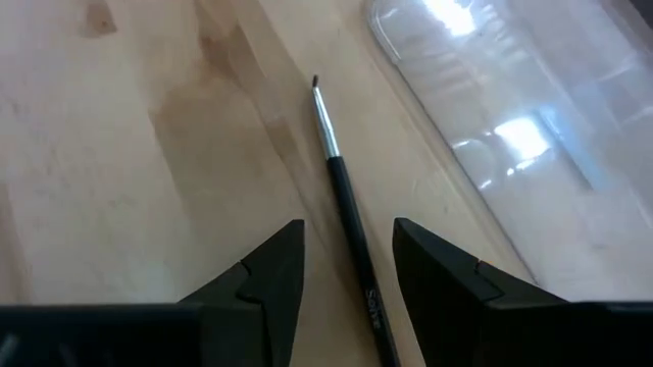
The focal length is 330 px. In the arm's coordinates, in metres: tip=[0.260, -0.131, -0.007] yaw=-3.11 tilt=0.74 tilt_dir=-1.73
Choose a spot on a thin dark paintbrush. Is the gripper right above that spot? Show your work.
Thin dark paintbrush: pixel (342, 194)
Where the gripper would land: (349, 244)
Gap right in the picture ≈ -0.002 m
Gap up in the picture ≈ 0.019 m
Picture right, in the arm's axes = (cos(yaw), sin(yaw)) = (cos(-3.11), sin(-3.11)) = (-1.000, -0.032)
Picture up, in the arm's axes = (-sin(yaw), cos(yaw)) = (0.032, -1.000)
Move = gap right · picture right + gap up · picture up = -0.002 · (-1.000, -0.032) + 0.019 · (0.032, -1.000) = (0.003, -0.019) m
New position = tip + move = (0.260, -0.131) + (0.003, -0.019) = (0.263, -0.150) m
Distance to move = √(0.003² + (-0.019)²) = 0.019 m
Lined up (within 0.02 m)? 0.019 < 0.02, so yes
